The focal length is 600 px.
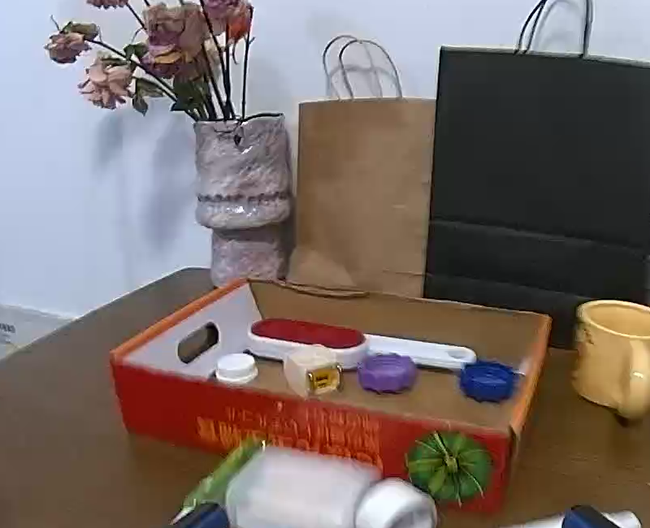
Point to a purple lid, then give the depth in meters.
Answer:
[386, 371], 0.541 meters

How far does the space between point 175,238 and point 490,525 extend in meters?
0.781

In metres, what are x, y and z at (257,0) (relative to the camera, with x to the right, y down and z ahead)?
(-0.105, -0.390, 0.828)

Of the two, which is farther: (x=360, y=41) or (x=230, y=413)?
(x=360, y=41)

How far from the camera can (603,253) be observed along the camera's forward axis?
59.1 centimetres

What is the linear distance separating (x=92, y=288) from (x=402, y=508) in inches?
38.58

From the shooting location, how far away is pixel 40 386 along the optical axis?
22.94 inches

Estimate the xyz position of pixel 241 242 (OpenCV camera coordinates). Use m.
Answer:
(-0.113, -0.031, 0.818)

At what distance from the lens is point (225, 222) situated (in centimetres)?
79.7

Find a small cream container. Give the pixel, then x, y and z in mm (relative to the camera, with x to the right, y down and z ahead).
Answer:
(315, 371), at (-9, 95, 533)

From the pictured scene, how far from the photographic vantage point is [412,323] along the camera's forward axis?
59.4 centimetres

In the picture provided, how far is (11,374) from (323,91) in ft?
1.766

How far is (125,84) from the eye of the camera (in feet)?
2.428

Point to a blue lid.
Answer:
(487, 382)

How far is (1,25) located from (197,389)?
1109mm

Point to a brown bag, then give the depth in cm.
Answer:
[364,191], 75.4 cm

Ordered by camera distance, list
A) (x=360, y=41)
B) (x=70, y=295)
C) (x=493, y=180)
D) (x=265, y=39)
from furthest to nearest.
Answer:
(x=70, y=295) → (x=265, y=39) → (x=360, y=41) → (x=493, y=180)

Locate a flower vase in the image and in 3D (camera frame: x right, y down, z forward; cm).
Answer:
(244, 191), at (-10.6, -9.6, 78.5)

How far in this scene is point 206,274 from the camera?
92.6 centimetres

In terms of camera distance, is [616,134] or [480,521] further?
[616,134]

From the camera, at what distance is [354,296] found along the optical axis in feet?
2.027

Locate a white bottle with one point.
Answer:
(331, 508)

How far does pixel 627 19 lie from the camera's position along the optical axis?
612 mm
